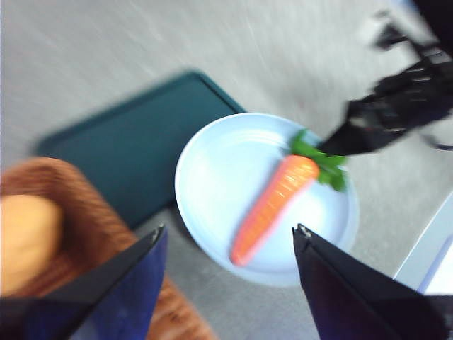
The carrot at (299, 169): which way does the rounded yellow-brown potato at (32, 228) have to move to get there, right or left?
Right.
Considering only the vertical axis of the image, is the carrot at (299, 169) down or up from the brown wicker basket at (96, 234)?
Up.
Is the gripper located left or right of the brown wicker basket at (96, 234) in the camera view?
Right.
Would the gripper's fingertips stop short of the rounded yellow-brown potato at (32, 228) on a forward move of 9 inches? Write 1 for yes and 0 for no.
0
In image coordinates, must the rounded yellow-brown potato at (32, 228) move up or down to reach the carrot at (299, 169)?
Up.
